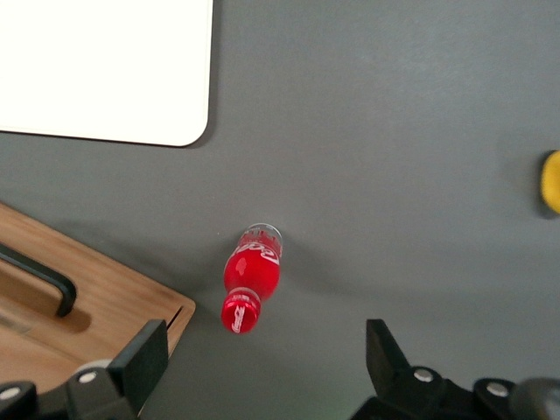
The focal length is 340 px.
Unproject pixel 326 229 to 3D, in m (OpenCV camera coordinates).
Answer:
(0.052, 0.023, 0.414)

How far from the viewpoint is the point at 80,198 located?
0.404 metres

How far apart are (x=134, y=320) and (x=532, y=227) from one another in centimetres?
47.5

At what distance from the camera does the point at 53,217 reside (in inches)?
16.07

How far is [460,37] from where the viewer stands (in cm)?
37.3

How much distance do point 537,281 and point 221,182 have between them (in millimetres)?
420

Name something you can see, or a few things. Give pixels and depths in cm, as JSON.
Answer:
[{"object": "bottle", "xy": [248, 283], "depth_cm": 29.1}]

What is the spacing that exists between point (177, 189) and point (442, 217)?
324 millimetres

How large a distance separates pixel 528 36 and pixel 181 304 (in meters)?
0.505

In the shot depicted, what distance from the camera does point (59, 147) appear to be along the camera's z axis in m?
0.392

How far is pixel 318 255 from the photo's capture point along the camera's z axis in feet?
1.379

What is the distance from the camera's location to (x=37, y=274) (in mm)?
294

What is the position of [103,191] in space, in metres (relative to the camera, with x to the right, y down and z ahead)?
(-0.216, -0.023, 0.403)

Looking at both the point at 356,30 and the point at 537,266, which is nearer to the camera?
the point at 356,30

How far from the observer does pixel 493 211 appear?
411mm

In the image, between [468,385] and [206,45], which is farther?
[468,385]

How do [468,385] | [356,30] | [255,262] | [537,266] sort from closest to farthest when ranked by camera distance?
[255,262] < [356,30] < [537,266] < [468,385]

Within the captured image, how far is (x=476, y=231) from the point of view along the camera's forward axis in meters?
0.416
